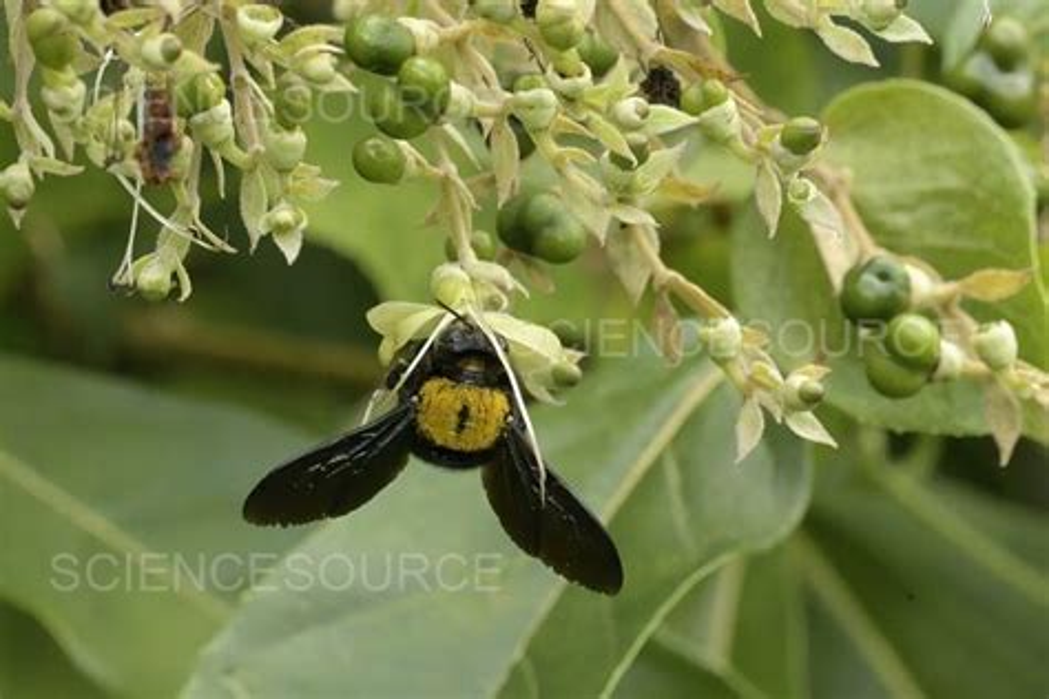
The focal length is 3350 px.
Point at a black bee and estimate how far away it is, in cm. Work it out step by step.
Position in the image: (448, 439)
Edges: (275, 470), (611, 540)
Size in the image = sqrt((611 - 275)^2 + (540 - 470)^2) = 343 px
Physical size: about 3.5 cm
Distance from the camera = focal length * physical size / size in the image = 3350 * 3.5 / 343 = 34.2 cm
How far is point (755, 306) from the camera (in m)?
0.395
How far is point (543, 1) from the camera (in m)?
0.318
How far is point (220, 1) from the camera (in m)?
0.318
